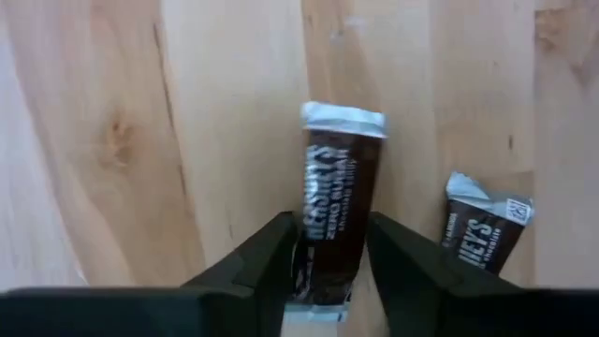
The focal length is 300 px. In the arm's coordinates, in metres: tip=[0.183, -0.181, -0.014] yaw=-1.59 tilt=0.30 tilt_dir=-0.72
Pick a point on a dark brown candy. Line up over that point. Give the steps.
Dark brown candy: at (334, 220)
Going straight down, the gripper lands at: (330, 224)
Offset right in the image ≈ -0.004 m
Offset up in the image ≈ 0.007 m
Image right, in the arm's axes = (cos(yaw), sin(yaw)) = (cos(-1.59), sin(-1.59)) = (-0.019, -1.000)
Image up, in the arm's axes = (-sin(yaw), cos(yaw)) = (1.000, -0.019)
Move = offset right · image right + offset up · image up = -0.004 · (-0.019, -1.000) + 0.007 · (1.000, -0.019) = (0.007, 0.004) m
Target = tip + move = (0.183, -0.181) + (0.007, 0.004) = (0.190, -0.177) m
Length of the move = √(0.007² + 0.004²) = 0.008 m
Already lined up (within 0.02 m)? 0.008 < 0.02, so yes
